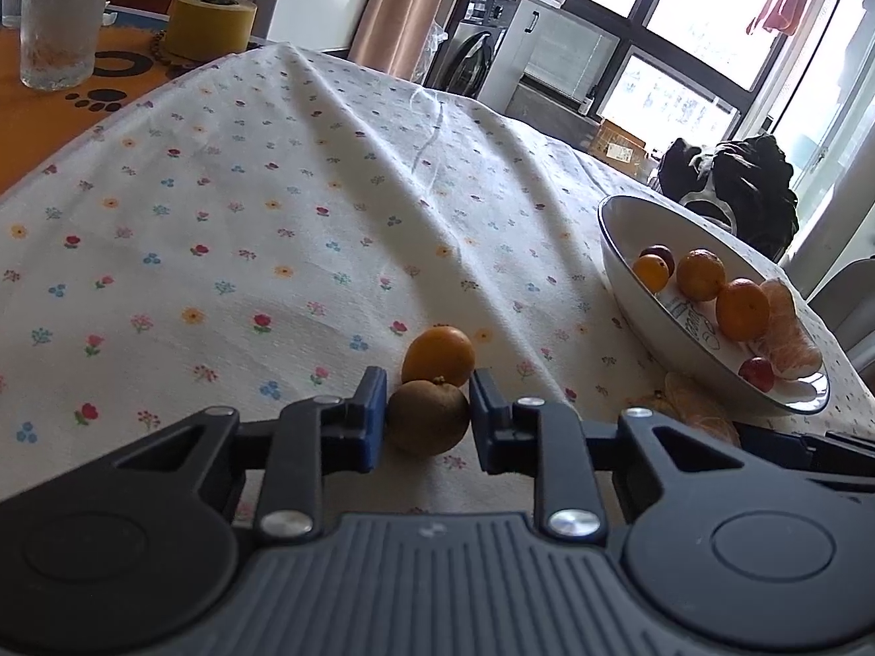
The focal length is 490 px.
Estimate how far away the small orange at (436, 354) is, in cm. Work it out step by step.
Actual size ≈ 2.6 cm
Opposite edges: (405, 352), (475, 358)
Apparent size = sqrt((475 - 405)^2 + (358 - 352)^2) = 70 px
Depth = focal length * actual size / apparent size = 490 * 2.6 / 70 = 18.2 cm
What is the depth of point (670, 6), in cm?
225.8
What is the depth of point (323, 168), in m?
0.282
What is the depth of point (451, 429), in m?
0.138
